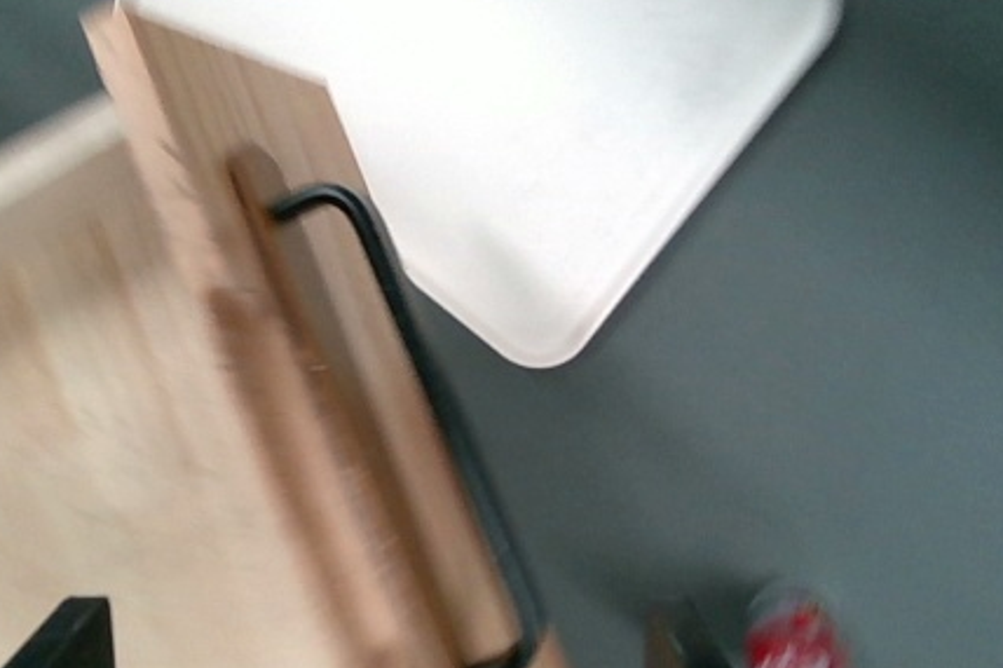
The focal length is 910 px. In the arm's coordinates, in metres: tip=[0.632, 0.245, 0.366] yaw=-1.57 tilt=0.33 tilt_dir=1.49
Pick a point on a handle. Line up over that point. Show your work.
Handle: at (439, 420)
Going straight down, the gripper lands at: (633, 326)
Gap right in the picture ≈ -0.029 m
Gap up in the picture ≈ 0.004 m
Picture right, in the arm's axes = (cos(yaw), sin(yaw)) = (cos(-1.57), sin(-1.57)) = (0.001, -1.000)
Picture up, in the arm's axes = (-sin(yaw), cos(yaw)) = (1.000, 0.001)
Move = gap right × picture right + gap up × picture up = -0.029 × (0.001, -1.000) + 0.004 × (1.000, 0.001) = (0.004, 0.029) m
New position = tip + move = (0.632, 0.245) + (0.004, 0.029) = (0.636, 0.274) m
Distance to move = √(0.004² + 0.029²) = 0.029 m
Lined up before the move (within 0.02 m)? 0.029 ≥ 0.02, so no
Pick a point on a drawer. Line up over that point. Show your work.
Drawer: at (17, 444)
Going straight down, the gripper lands at: (633, 326)
Gap right in the picture ≈ -0.217 m
Gap up in the picture ≈ -0.022 m
Picture right, in the arm's axes = (cos(yaw), sin(yaw)) = (cos(-1.57), sin(-1.57)) = (0.001, -1.000)
Picture up, in the arm's axes = (-sin(yaw), cos(yaw)) = (1.000, 0.001)
Move = gap right × picture right + gap up × picture up = -0.217 × (0.001, -1.000) + (-0.022) × (1.000, 0.001) = (-0.022, 0.217) m
New position = tip + move = (0.632, 0.245) + (-0.022, 0.217) = (0.610, 0.462) m
Distance to move = √((-0.022)² + 0.217²) = 0.218 m
Lined up before the move (within 0.02 m)? 0.218 ≥ 0.02, so no
